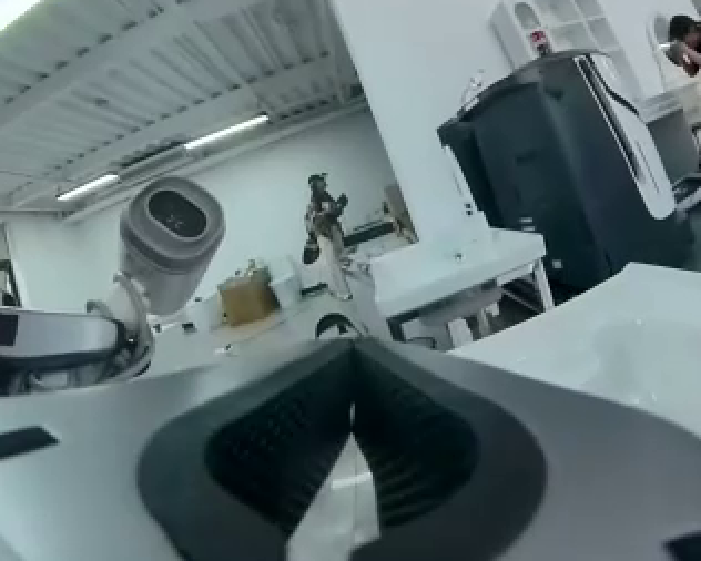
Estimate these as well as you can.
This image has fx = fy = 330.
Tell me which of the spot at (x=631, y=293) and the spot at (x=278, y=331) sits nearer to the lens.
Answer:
The spot at (x=631, y=293).
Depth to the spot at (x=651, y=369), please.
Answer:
36.5 centimetres.
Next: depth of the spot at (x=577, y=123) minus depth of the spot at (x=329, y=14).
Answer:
-125.6 centimetres.
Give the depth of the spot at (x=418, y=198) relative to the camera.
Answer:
158.1 centimetres.
